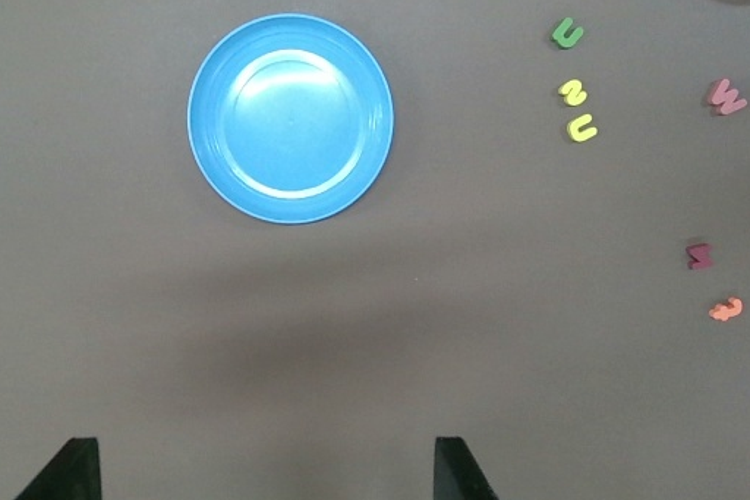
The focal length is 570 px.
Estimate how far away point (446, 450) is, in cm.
14.1
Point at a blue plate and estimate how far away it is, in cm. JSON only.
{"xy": [292, 119], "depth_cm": 56.1}
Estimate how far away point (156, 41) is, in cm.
55.2
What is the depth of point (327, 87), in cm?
55.5
